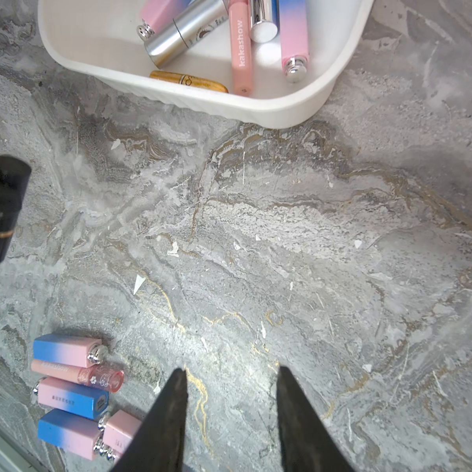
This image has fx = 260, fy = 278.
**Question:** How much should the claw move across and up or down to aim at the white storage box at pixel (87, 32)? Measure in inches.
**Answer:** Left 5 inches, up 5 inches

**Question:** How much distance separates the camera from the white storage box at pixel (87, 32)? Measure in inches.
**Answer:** Approximately 9 inches

